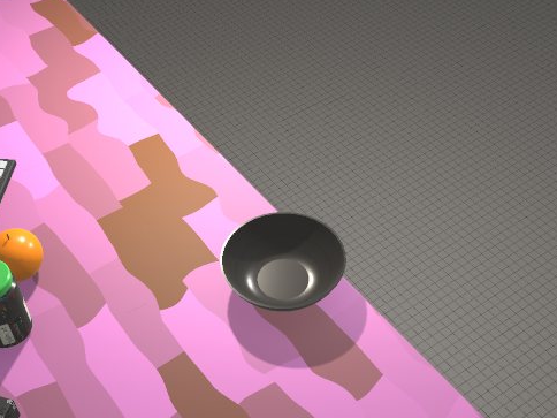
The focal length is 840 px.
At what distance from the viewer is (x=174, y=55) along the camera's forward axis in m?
2.533

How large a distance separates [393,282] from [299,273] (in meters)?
0.798

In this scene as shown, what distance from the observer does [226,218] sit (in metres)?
1.246

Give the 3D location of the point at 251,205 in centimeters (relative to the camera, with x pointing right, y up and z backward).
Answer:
(-4.1, 0.5, -126.3)

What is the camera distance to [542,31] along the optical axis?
2.560m

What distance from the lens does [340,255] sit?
1.140 meters

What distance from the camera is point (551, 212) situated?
2065mm

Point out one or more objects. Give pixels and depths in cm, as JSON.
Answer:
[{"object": "bowl", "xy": [282, 260], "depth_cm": 118.3}]

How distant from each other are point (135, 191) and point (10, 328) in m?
0.315

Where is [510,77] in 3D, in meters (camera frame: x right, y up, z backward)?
(0.647, 0.367, -2.417)

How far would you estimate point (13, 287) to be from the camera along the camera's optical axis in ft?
3.410

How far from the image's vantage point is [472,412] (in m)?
1.021

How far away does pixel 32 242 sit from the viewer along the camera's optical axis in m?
1.143
